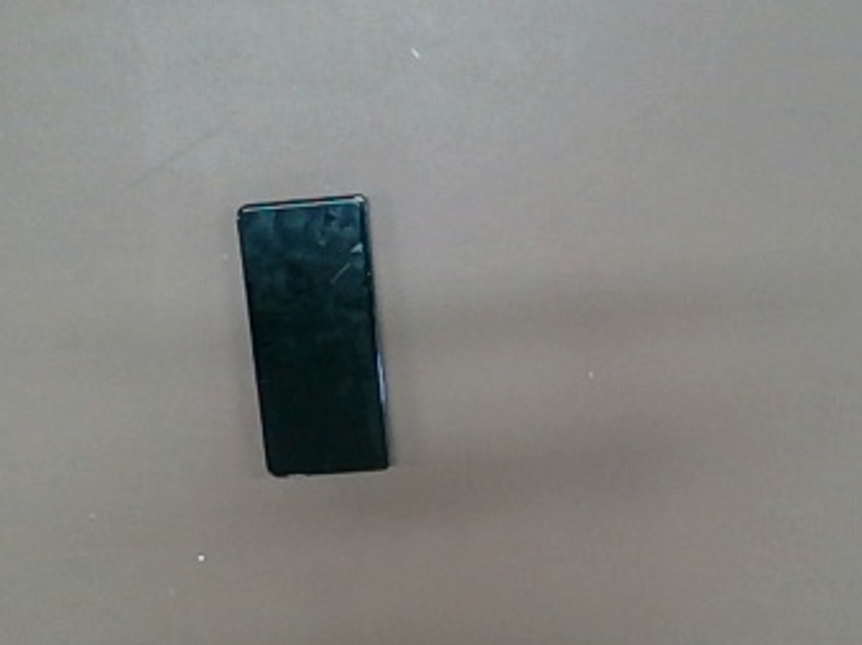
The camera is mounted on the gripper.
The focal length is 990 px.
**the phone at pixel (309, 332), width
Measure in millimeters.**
71

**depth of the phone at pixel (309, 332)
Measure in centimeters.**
56.1

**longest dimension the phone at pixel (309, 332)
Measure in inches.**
6.2

